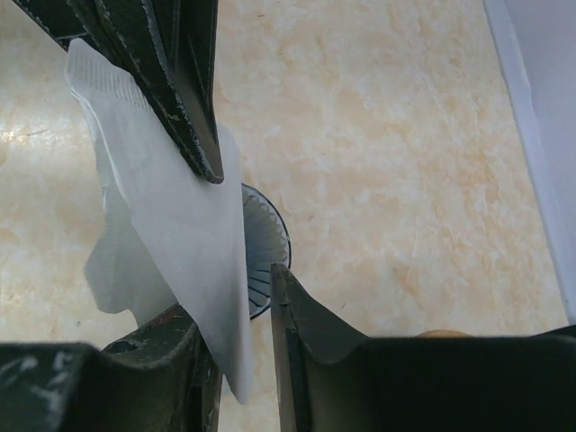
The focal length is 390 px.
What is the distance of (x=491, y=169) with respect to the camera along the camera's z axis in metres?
0.57

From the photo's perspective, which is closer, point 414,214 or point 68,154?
point 68,154

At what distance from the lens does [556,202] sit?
597 mm

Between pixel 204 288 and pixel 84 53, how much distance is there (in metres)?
0.07

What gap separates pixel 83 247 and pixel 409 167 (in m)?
0.40

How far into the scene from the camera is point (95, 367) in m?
0.03

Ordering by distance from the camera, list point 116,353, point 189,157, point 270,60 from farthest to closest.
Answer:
point 270,60 → point 189,157 → point 116,353

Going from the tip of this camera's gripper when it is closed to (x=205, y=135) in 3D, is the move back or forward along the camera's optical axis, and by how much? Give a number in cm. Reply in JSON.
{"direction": "back", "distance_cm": 2.9}

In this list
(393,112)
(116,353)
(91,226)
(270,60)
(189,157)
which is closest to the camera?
(116,353)

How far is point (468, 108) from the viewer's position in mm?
583

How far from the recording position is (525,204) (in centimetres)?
58.2

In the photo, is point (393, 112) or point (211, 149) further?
point (393, 112)

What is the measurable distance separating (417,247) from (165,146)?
44.1cm

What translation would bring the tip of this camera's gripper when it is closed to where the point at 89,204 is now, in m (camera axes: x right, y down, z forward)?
(-0.183, -0.033, 0.224)

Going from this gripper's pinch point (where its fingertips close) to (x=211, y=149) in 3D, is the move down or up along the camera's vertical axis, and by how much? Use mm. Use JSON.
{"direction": "up", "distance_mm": 42}

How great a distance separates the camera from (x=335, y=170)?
0.48 meters

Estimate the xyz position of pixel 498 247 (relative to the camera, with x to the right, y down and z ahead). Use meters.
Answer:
(0.284, 0.043, 0.546)

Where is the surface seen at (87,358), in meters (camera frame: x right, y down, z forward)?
(-0.017, 0.012, 0.032)

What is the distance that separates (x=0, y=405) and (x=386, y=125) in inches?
21.02

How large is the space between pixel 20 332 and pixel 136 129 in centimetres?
33.1

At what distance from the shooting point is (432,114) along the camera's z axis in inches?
21.85

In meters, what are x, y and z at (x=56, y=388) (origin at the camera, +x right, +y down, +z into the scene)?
(-0.019, 0.014, 0.030)

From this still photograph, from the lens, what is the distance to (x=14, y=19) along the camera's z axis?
384mm

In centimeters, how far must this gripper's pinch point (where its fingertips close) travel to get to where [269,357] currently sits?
28.4

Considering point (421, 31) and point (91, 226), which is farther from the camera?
point (421, 31)

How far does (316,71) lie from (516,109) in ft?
1.10

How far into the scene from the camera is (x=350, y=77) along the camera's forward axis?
0.52 meters
